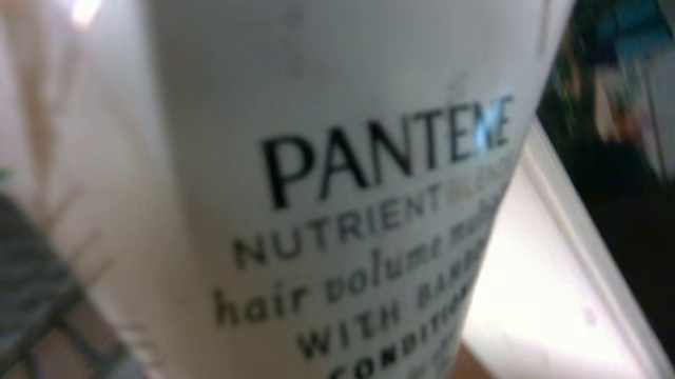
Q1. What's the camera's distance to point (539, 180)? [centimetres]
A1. 46.6 cm

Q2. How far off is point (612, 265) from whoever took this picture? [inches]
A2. 21.3 in

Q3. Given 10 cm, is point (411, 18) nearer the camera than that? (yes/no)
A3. yes

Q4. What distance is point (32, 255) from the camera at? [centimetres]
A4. 36.7 cm

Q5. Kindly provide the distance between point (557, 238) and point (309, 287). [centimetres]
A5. 56.6 cm

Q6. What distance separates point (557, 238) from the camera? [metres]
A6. 0.515 m

